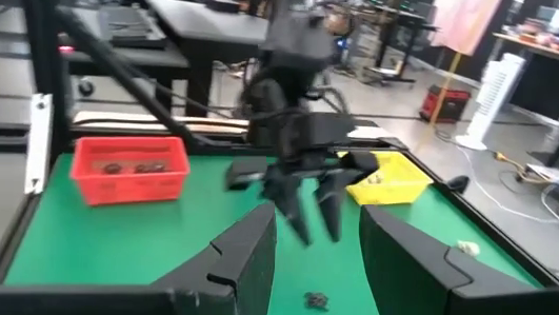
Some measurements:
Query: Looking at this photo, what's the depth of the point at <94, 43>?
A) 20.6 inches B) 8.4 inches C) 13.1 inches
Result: A
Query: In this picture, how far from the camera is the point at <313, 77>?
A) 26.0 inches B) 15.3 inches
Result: B
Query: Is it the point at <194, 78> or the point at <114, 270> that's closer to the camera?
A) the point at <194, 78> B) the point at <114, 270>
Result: B
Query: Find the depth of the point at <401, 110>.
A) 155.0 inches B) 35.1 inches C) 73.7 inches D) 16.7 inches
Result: A
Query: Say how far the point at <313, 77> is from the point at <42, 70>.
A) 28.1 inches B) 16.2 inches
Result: B
